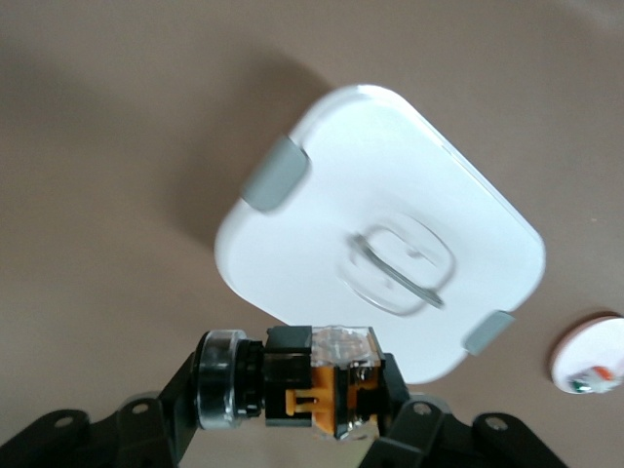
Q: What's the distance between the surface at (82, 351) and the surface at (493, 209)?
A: Around 0.570 m.
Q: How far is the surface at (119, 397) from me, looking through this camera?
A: 0.583 m, roughly.
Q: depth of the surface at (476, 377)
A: Looks like 0.708 m.
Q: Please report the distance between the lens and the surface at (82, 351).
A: I'd say 0.538 m.
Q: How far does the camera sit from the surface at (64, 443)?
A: Depth: 0.096 m.
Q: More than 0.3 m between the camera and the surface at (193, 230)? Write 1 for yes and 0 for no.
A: 1
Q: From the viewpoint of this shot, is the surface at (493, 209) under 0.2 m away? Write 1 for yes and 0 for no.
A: 0
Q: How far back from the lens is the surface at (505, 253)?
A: It's about 0.399 m away.
